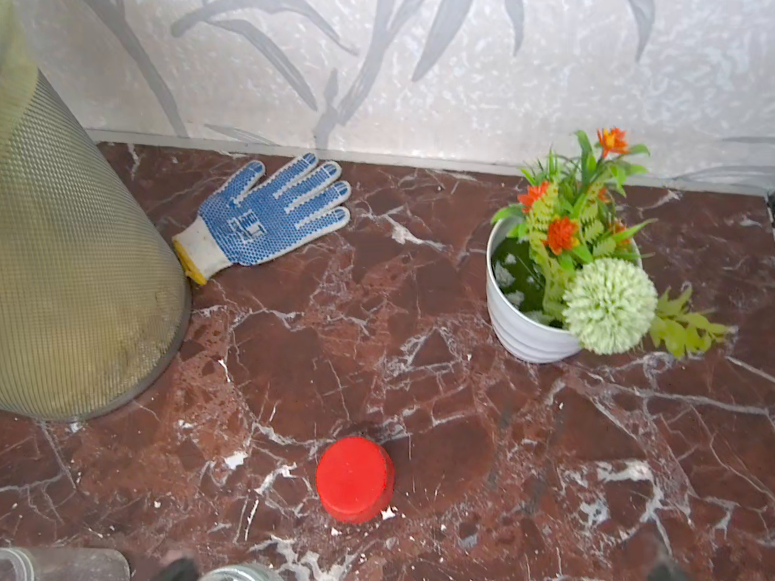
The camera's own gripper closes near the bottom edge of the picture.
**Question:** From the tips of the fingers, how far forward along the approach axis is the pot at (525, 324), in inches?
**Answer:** 10.6 in.

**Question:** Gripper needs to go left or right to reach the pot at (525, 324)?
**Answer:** Right.

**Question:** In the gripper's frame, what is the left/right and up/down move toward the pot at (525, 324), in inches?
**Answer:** 3.4 in to the right, 3.0 in down.

